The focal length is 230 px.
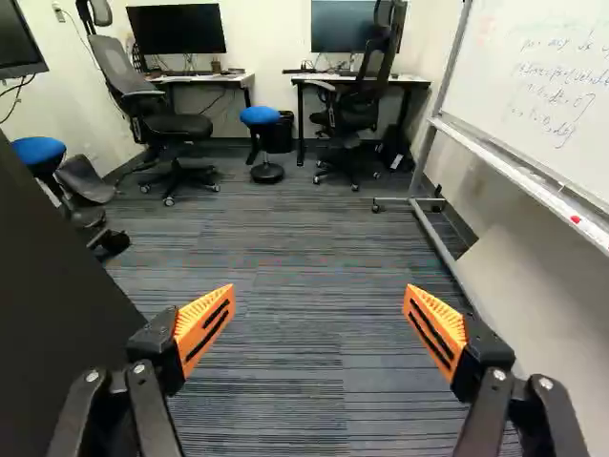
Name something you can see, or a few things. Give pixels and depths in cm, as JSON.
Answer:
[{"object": "blue stool", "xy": [260, 116], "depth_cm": 179.2}]

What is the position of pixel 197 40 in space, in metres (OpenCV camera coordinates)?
(-0.983, -1.724, 2.168)

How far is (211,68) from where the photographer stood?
242.8cm

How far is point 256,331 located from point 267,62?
2.537m

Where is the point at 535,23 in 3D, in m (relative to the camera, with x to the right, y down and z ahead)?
(0.767, -0.682, 0.711)

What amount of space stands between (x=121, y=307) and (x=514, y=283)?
154.7 cm

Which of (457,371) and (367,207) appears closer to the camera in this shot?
(457,371)

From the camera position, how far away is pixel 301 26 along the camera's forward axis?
2.169 m

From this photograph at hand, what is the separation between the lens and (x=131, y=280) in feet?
4.145

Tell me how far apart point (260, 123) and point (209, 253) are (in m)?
1.069

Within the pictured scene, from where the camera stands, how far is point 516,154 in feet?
2.554

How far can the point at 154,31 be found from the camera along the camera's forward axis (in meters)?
2.106

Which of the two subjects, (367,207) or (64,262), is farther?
(367,207)

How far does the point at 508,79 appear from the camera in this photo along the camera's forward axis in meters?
0.836

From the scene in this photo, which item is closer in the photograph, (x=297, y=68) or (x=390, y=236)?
(x=390, y=236)

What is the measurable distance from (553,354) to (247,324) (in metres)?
1.174

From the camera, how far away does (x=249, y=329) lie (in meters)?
1.037

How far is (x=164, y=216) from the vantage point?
1743 mm
